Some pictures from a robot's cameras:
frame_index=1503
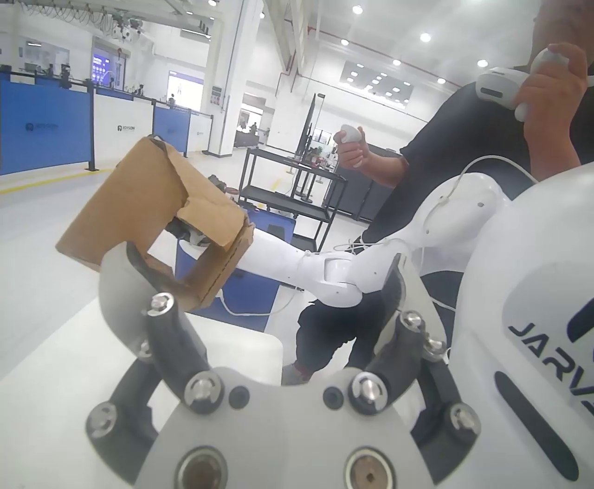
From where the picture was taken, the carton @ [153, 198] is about 130 mm away.
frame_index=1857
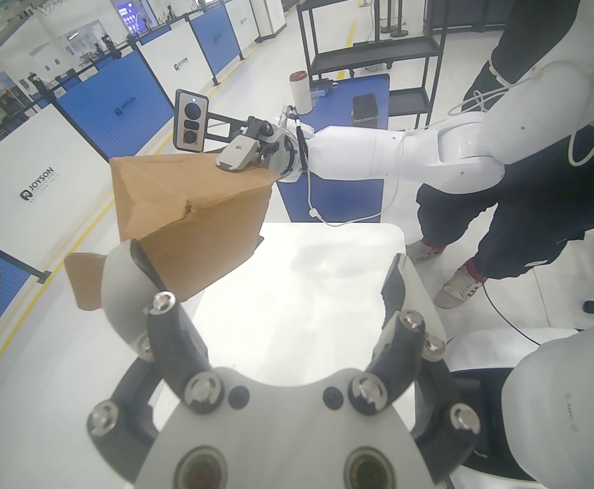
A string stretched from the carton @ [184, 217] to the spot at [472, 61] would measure 4057 mm.
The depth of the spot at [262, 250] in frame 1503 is 407 mm.
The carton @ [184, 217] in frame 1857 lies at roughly 127 mm from the camera.
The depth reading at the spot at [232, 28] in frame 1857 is 4266 mm.
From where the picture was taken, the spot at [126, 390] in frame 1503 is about 69 mm away.
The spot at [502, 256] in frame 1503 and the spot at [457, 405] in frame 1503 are 161 mm apart.
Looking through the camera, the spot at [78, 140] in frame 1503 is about 2793 mm away.
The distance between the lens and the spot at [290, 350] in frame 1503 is 1520 mm.
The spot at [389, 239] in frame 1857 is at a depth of 656 mm.
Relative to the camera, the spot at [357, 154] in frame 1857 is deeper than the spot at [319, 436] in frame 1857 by 296 mm.
